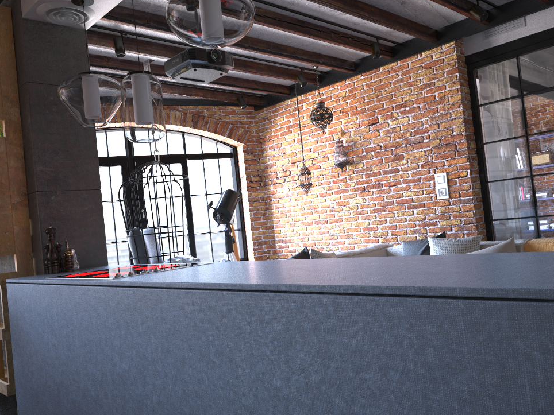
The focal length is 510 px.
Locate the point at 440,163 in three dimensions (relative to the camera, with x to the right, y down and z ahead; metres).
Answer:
(1.63, -0.44, 5.07)

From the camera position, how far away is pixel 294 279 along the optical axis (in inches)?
53.0

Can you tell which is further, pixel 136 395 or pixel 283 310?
pixel 136 395

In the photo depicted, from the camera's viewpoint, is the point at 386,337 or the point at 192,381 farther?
the point at 192,381

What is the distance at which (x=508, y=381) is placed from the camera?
2.88 ft

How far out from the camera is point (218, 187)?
44.4m

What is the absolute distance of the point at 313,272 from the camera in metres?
1.49

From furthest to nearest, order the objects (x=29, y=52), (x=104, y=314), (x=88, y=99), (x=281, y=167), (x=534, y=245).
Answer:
(x=281, y=167) → (x=534, y=245) → (x=29, y=52) → (x=88, y=99) → (x=104, y=314)

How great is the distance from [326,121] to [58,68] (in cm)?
323

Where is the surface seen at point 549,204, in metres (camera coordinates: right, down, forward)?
(2.44, -0.03, 4.55)

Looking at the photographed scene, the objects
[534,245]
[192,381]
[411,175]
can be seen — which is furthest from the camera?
[411,175]

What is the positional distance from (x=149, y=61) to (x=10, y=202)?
2.40 m

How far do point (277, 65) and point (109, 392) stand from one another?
4.30m

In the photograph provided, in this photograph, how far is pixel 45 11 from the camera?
9.95ft

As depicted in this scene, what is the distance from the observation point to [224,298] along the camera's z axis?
145 centimetres

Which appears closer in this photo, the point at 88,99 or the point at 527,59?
the point at 88,99

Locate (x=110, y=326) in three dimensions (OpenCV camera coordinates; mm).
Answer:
(-650, 463, 1992)

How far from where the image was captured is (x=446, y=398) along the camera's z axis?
3.17 feet

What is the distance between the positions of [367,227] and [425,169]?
0.97 meters

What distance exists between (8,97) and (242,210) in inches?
163

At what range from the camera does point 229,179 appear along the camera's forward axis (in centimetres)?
4452

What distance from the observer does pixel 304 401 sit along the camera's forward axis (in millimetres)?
1241

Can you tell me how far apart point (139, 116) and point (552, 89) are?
376 centimetres
